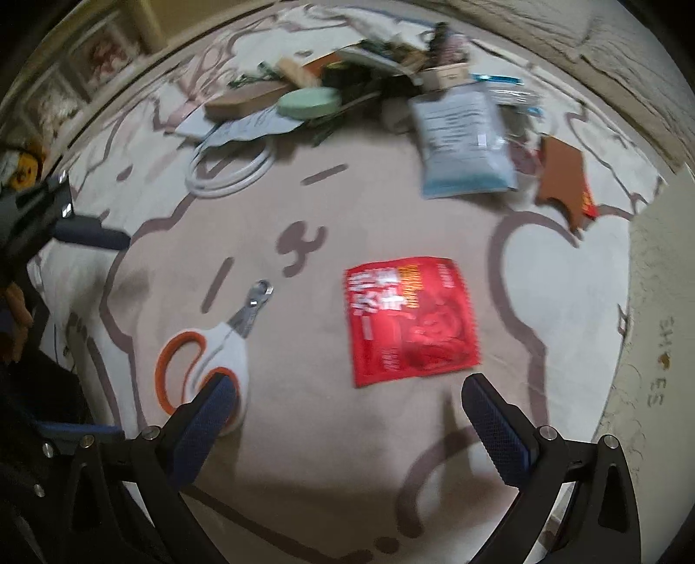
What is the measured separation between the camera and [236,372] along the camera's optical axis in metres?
0.136

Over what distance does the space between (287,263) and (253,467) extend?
4.81 inches

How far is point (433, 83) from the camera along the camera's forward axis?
0.482 ft

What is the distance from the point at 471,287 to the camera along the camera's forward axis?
0.485ft

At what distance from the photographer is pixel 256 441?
0.123 m

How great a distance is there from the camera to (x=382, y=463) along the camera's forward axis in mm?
118

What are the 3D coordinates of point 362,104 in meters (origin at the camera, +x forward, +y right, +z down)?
(0.182, 0.011, -0.162)

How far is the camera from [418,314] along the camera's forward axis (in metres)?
0.134

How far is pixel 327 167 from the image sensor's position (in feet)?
0.597

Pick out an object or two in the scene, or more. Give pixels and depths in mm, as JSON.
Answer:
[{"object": "pouch", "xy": [463, 145], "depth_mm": 147}, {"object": "sachet", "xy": [410, 319], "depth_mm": 134}, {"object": "clippers", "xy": [209, 360], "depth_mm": 138}, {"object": "blanket", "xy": [347, 477], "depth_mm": 115}]

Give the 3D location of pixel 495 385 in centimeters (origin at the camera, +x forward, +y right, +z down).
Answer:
(12.8, 8.2, 5.0)

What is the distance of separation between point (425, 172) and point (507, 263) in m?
0.087

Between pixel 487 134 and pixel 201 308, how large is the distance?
22.5 cm

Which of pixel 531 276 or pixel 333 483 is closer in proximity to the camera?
pixel 333 483

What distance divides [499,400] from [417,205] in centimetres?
13.0

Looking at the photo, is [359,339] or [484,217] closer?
[359,339]

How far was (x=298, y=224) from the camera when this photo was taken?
0.167 meters
